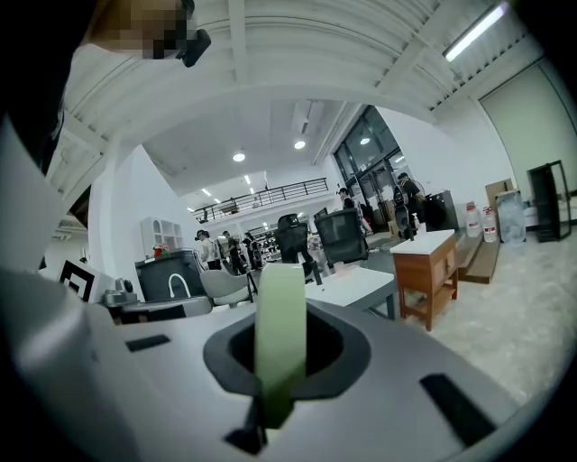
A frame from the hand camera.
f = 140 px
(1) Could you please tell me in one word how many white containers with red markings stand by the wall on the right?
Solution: Two
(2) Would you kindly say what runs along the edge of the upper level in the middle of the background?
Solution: A dark railing
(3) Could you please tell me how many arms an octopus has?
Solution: An octopus has eight arms.
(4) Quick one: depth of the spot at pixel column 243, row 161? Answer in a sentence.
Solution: Seen from the camera, the spot at pixel column 243, row 161 lies at a depth of 20.2 feet.
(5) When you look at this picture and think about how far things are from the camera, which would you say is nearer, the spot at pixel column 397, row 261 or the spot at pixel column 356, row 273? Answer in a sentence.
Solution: In this photo, of the spot at pixel column 397, row 261 and the spot at pixel column 356, row 273, the one closer to the camera is the spot at pixel column 356, row 273.
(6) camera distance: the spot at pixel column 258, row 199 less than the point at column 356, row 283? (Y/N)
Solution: N
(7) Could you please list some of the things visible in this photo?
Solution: Chairs, tables, people, ceiling lights, railing
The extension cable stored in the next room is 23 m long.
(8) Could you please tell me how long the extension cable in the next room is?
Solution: The extension cable is 23 m long.
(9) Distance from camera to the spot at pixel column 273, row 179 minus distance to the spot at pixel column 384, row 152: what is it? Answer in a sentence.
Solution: The distance from the camera to the spot at pixel column 273, row 179 exceeds that to the spot at pixel column 384, row 152 by 10.9 feet.
